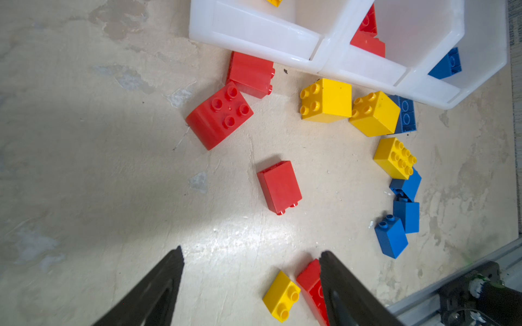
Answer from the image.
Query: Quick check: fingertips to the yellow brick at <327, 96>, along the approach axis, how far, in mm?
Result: 118 mm in the pointing direction.
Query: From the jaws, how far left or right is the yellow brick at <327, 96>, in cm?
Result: 7.0 cm to the right, roughly.
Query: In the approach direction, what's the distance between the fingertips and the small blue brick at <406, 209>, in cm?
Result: Approximately 12.2 cm.
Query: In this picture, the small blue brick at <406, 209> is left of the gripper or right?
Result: I'd say right.
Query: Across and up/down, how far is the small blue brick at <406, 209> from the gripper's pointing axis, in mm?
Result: Move the gripper 201 mm to the right and 76 mm down.
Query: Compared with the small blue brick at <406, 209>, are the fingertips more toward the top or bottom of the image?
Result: The fingertips are closer to the bottom edge than the small blue brick at <406, 209>.
